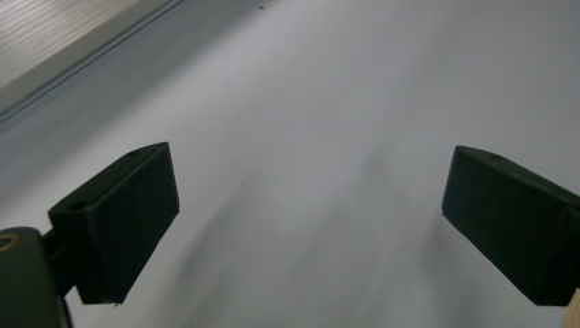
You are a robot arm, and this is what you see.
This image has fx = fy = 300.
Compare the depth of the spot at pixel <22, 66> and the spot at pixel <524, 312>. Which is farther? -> The spot at pixel <22, 66>.
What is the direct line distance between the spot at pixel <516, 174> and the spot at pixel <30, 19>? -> ~222 millimetres.
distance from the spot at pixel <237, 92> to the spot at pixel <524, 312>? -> ~151 millimetres.
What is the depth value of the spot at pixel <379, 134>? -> ~141 millimetres.
